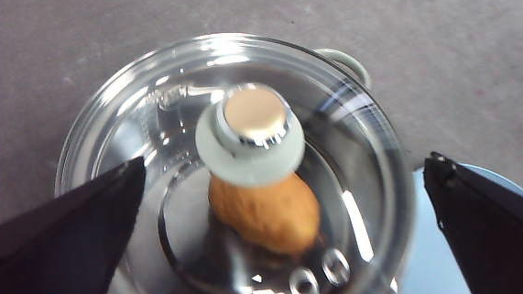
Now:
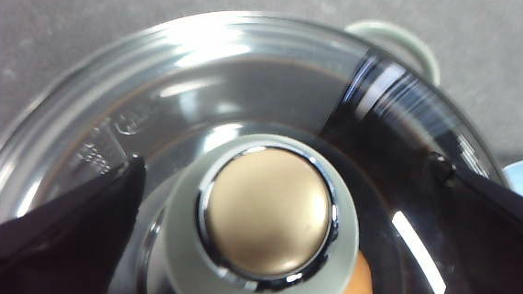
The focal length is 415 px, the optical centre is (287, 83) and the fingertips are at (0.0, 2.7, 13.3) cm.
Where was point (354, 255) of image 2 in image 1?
[298, 150]
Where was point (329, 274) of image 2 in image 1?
[284, 152]
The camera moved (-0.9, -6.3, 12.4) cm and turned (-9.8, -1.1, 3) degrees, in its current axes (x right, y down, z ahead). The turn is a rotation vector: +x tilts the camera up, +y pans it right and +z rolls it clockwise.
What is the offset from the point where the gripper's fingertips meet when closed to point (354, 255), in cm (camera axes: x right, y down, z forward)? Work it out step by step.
In image 1: (298, 150)
Lens distortion: small
Without the rotation = (298, 150) rotated by (9.8, 1.1, -3) degrees = (307, 78)
Shift in y = 78 - 255 = -177 px
Pixels from centre = 78 - 83 = -5 px
Depth = (focal length * move down - pixels from centre * move ahead) / shift = (415 * (-6.3) - (-5) * 12.4) / (-177) = (-2614.5 - (-62)) / (-177) = -2552.5 / (-177) = 14.4 cm
Right of the camera = (x - centre x) * depth / focal length = (354 - 287) * 14.4 / 415 = 2.3 cm
Down from the camera = (y - centre y) * depth / focal length = (255 - 83) * 14.4 / 415 = 6.0 cm
From the fingertips = (right, down, depth) - fingertips = (2.3, 6.0, 14.4) - (0.0, 2.7, 13.3) = (2.3, 3.3, 1.1) cm
Would the fingertips close on that exact spot? no
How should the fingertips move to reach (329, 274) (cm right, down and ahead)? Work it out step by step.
In image 1: (284, 152)
Lens distortion: small
Without the rotation = (284, 152) rotated by (9.8, 1.1, -3) degrees = (294, 80)
Shift in y = 80 - 274 = -194 px
Pixels from centre = 80 - 83 = -3 px
Depth = (focal length * move down - pixels from centre * move ahead) / shift = (415 * (-6.3) - (-3) * 12.4) / (-194) = (-2614.5 - (-37.2)) / (-194) = -2577.3 / (-194) = 13.3 cm
Right of the camera = (x - centre x) * depth / focal length = (329 - 287) * 13.3 / 415 = 1.3 cm
Down from the camera = (y - centre y) * depth / focal length = (274 - 83) * 13.3 / 415 = 6.1 cm
From the fingertips = (right, down, depth) - fingertips = (1.3, 6.1, 13.3) - (0.0, 2.7, 13.3) = (1.3, 3.4, 0.0) cm
Would the fingertips close on that exact spot? no
